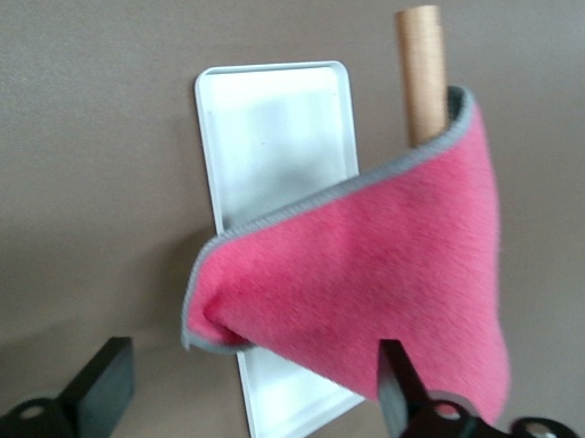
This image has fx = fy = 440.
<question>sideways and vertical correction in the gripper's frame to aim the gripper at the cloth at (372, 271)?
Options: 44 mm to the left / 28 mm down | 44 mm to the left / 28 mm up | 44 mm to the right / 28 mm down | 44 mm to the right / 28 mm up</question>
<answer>44 mm to the right / 28 mm up</answer>
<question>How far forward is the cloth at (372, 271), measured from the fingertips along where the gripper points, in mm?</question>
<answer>6 mm</answer>
